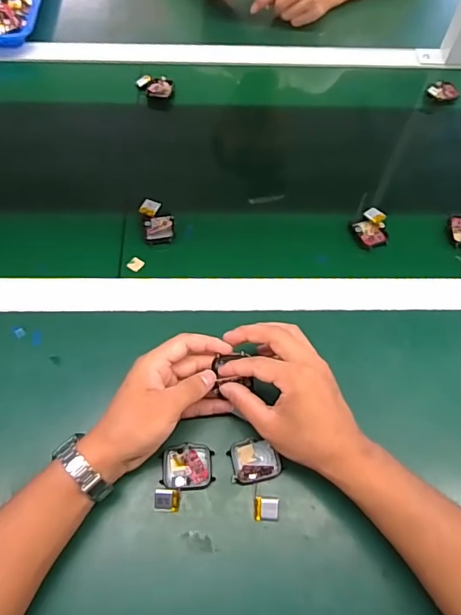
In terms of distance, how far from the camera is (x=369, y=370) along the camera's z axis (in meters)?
0.471

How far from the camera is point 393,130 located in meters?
0.998

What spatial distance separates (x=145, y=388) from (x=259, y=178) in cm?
84.6

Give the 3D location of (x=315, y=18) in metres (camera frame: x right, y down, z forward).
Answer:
(0.135, -0.460, 0.722)

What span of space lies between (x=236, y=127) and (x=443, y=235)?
66.8cm

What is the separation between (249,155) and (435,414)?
2.702ft

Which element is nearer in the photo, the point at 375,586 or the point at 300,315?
the point at 375,586

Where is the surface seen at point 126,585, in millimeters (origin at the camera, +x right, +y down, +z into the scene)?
(-85, 227, 371)

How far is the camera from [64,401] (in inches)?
17.41

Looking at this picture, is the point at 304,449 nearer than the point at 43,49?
Yes

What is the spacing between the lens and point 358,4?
0.820 meters

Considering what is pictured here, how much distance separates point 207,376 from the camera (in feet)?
1.333

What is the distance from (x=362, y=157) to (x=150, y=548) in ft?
3.080

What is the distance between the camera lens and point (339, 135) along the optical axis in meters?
1.044

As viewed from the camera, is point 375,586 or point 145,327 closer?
point 375,586

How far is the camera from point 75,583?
36.6 cm

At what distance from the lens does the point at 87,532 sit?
1.260 ft

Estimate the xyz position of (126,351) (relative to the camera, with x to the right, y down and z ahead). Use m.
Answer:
(-0.108, 0.046, 0.470)

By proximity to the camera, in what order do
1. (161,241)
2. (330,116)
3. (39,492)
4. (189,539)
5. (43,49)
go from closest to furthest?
(39,492) < (189,539) < (161,241) < (43,49) < (330,116)

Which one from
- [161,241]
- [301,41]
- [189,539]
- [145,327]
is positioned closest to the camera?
[189,539]

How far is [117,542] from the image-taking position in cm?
38.4

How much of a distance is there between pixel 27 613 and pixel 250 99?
3.479 feet
